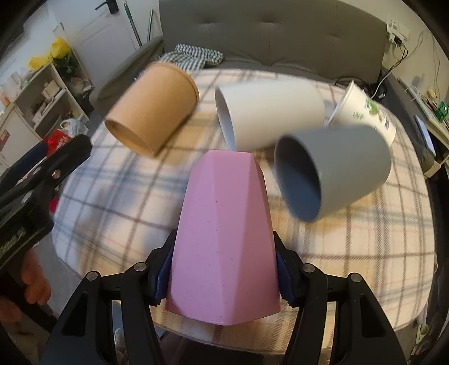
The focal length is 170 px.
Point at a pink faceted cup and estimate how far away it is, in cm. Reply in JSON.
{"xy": [224, 233], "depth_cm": 8.2}
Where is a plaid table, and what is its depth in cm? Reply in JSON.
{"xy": [112, 202], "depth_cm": 17.2}
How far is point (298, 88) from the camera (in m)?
0.132
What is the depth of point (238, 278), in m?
0.072
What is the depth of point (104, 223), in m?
0.161
